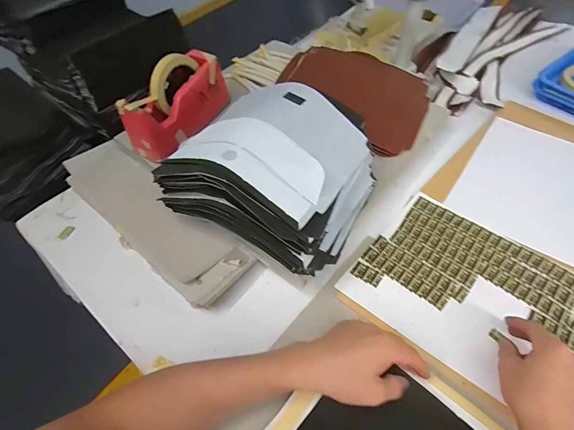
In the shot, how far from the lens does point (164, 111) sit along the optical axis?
56.5 cm

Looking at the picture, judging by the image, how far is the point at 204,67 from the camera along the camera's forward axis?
572 mm

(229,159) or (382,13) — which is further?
(382,13)

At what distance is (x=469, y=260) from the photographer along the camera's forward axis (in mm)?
509

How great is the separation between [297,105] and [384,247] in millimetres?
252

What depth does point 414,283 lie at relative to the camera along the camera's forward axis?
493 millimetres

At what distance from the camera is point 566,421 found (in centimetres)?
30.6

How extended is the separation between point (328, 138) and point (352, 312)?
24.1cm

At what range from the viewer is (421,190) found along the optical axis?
0.587 m

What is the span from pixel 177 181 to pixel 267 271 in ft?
0.616

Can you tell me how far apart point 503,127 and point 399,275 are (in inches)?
14.17

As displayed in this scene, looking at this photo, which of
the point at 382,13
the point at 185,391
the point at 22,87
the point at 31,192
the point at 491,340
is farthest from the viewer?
the point at 382,13

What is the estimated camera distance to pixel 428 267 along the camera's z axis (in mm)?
506

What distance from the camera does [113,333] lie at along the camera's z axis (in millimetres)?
461

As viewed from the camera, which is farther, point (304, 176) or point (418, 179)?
point (418, 179)

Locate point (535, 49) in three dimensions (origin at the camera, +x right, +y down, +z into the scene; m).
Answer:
(0.585, -0.389, 0.803)

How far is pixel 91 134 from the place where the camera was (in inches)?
24.38

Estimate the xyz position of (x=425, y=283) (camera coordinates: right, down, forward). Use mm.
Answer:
(200, 99, 492)

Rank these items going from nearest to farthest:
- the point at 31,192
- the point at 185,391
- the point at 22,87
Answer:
the point at 185,391 < the point at 31,192 < the point at 22,87

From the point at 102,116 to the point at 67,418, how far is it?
49.4 cm

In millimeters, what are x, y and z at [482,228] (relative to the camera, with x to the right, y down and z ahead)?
(306, 21, 533)

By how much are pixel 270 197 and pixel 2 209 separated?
19.36 inches

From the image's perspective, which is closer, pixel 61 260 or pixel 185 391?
pixel 185 391
